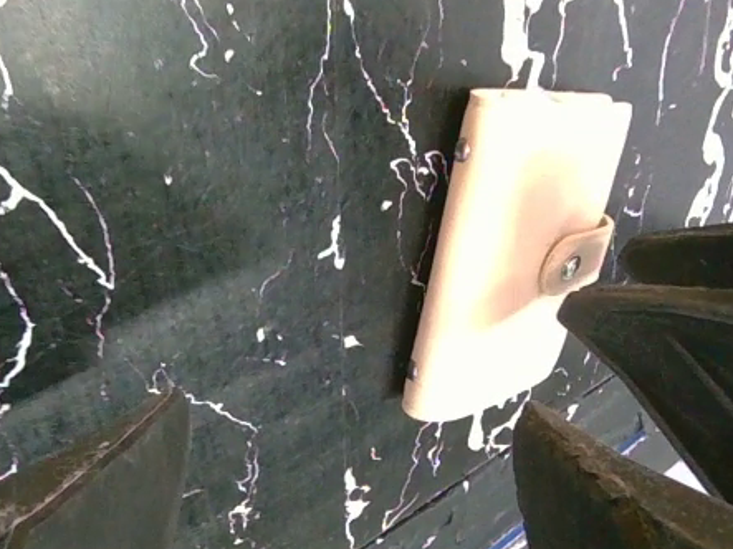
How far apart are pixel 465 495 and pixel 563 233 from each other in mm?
133

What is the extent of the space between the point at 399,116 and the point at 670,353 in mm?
99

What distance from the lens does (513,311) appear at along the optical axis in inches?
9.30

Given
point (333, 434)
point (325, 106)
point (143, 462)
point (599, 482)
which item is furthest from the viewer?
point (333, 434)

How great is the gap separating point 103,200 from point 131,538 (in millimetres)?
71

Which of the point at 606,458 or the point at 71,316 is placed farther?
the point at 71,316

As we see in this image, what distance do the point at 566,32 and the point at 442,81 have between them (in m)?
0.054

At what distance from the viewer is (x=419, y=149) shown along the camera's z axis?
0.204m

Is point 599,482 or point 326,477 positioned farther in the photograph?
point 326,477

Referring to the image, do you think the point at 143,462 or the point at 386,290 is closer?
the point at 143,462

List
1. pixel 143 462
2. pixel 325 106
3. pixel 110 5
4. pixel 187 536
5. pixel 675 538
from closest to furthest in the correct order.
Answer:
pixel 675 538 < pixel 143 462 < pixel 110 5 < pixel 325 106 < pixel 187 536

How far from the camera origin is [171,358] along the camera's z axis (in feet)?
0.573

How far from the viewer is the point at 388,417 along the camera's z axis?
245 millimetres

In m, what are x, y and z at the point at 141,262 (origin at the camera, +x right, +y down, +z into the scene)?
(-0.050, -0.003, 0.159)

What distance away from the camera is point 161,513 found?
125 mm

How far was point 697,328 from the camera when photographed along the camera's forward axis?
0.190 meters

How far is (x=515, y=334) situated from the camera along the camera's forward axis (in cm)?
24.3

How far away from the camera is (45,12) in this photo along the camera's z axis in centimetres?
12.8

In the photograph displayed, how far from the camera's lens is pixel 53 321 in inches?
5.93

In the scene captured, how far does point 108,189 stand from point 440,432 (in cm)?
16.7

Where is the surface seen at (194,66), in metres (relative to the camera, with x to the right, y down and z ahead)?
(-0.036, -0.043, 0.150)

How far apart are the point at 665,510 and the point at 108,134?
4.71 inches

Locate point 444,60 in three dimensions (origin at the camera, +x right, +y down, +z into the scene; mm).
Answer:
(21, -57, 197)
